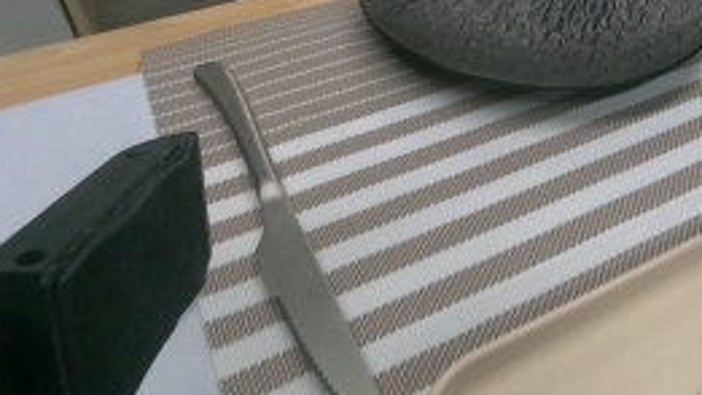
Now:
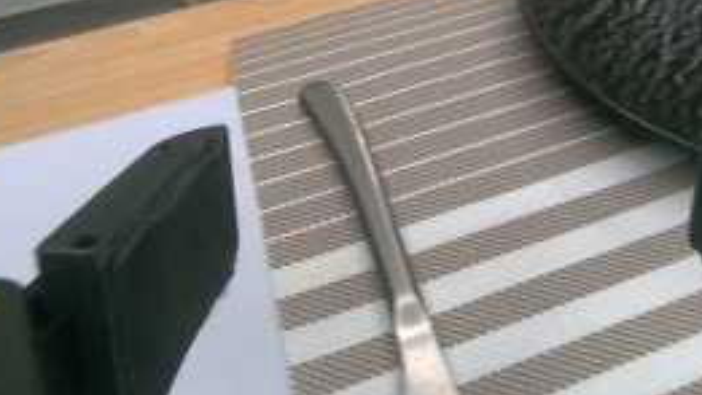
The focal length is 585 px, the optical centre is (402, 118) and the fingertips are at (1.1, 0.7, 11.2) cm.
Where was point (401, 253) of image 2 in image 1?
[268, 161]
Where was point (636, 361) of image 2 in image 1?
[432, 206]
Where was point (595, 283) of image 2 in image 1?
[408, 167]
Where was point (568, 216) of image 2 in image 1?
[392, 131]
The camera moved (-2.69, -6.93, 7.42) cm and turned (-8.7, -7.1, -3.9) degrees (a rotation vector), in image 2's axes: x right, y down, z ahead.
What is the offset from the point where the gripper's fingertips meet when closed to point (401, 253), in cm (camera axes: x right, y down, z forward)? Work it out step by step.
In image 1: (268, 161)
Lens distortion: small
Without the rotation = (268, 161) rotated by (8.7, 7.1, 3.9) degrees = (343, 65)
Shift in y = 65 − 253 = -188 px
Pixels from centre = 65 − 118 = -53 px
Depth = (focal length × move down − pixels from centre × move ahead) / shift = (585 × (-6.93) − (-53) × 7.42) / (-188) = (-4054.05 − (-393.26)) / (-188) = -3660.79 / (-188) = 19.5 cm
Right of the camera = (x − centre x) × depth / focal length = (401 − 402) × 19.5 / 585 = 0.0 cm
Down from the camera = (y − centre y) × depth / focal length = (253 − 118) × 19.5 / 585 = 4.5 cm
Offset = (right, down, depth) − fingertips = (0.0, 4.5, 19.5) − (1.1, 0.7, 11.2) = (-1.1, 3.8, 8.3) cm
Would the fingertips close on that exact spot? no
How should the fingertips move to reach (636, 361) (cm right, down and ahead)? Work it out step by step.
In image 1: (432, 206)
Lens distortion: small
Without the rotation = (432, 206) rotated by (8.7, 7.1, 3.9) degrees = (502, 121)
Shift in y = 121 − 361 = -240 px
Pixels from centre = 121 − 118 = 3 px
Depth = (focal length × move down − pixels from centre × move ahead) / shift = (585 × (-6.93) − 3 × 7.42) / (-240) = (-4054.05 − 22.26) / (-240) = -4076.31 / (-240) = 17.0 cm
Right of the camera = (x − centre x) × depth / focal length = (636 − 402) × 17.0 / 585 = 6.8 cm
Down from the camera = (y − centre y) × depth / focal length = (361 − 118) × 17.0 / 585 = 7.1 cm
Offset = (right, down, depth) − fingertips = (6.8, 7.1, 17.0) − (1.1, 0.7, 11.2) = (5.7, 6.4, 5.8) cm
Would the fingertips close on that exact spot? no
